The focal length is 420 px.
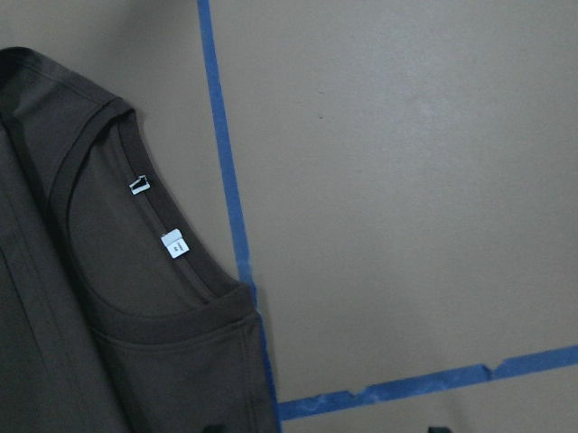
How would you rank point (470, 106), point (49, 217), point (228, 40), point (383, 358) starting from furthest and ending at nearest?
point (228, 40)
point (49, 217)
point (470, 106)
point (383, 358)

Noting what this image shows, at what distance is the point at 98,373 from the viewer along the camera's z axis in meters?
0.266

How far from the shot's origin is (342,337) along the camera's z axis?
0.254m

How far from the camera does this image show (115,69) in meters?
0.346

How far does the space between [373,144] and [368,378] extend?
0.153 meters

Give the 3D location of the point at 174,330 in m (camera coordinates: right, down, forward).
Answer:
(-0.075, 0.075, 0.270)

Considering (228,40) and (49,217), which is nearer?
(49,217)

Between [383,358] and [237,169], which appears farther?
[237,169]

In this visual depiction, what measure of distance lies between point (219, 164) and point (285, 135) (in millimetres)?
52

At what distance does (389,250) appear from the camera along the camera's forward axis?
267 millimetres

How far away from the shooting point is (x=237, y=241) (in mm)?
284

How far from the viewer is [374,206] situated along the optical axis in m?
0.277

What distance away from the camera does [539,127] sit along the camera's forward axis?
278mm

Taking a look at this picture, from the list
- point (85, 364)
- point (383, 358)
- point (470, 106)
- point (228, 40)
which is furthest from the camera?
point (228, 40)

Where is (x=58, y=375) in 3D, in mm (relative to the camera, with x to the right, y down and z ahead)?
(-151, 105, 271)

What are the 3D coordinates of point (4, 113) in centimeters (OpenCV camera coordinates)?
(-23.7, -8.5, 34.6)

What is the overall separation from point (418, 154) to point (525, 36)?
0.122 meters

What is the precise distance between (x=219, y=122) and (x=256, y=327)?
0.154m

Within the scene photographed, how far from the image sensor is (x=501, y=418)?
9.02 inches

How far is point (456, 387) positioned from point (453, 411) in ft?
0.043

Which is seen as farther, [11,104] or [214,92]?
[11,104]

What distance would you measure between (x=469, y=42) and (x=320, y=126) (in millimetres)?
126

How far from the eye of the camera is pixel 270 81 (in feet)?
1.049
